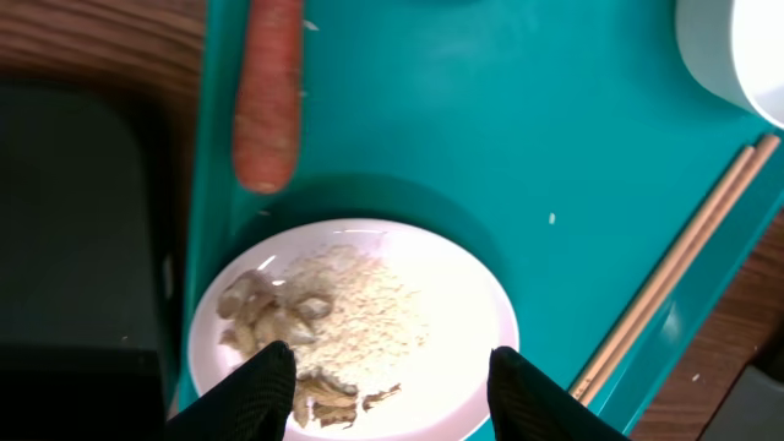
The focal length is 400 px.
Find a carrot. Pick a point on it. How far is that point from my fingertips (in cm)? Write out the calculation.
Where the fingertips would meet: pixel (389, 362), depth: about 9.5 cm
Carrot: pixel (265, 154), depth: about 16.9 cm
Ahead = object depth - fingertip depth = 16.9 - 9.5 = 7.4 cm
Right of the fingertips: about -5.3 cm
Down from the fingertips: about -6.2 cm
Distance = sqrt(ahead^2 + right^2 + down^2) = sqrt(7.4^2 + (-5.3)^2 + (-6.2)^2) = 11.0 cm
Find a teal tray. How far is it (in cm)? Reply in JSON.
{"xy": [505, 112], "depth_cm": 19.7}
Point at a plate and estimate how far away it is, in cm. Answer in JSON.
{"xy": [439, 410], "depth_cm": 26.5}
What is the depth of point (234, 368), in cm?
23.8
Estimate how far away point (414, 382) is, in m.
0.254
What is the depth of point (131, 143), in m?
0.187
